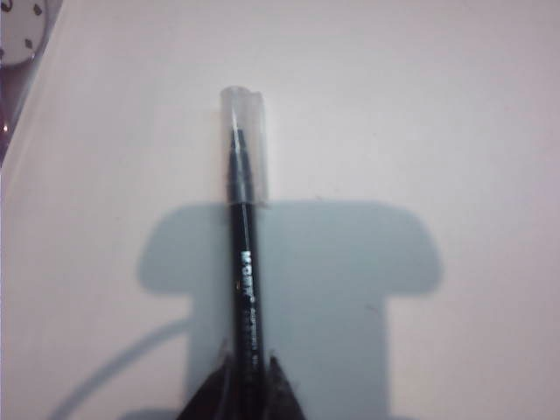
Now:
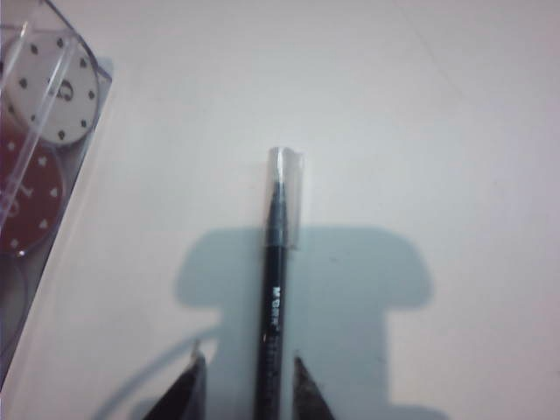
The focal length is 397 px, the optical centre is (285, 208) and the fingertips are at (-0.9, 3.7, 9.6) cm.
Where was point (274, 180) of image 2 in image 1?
[230, 128]
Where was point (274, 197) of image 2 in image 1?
[232, 147]
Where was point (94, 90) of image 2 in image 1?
[41, 5]
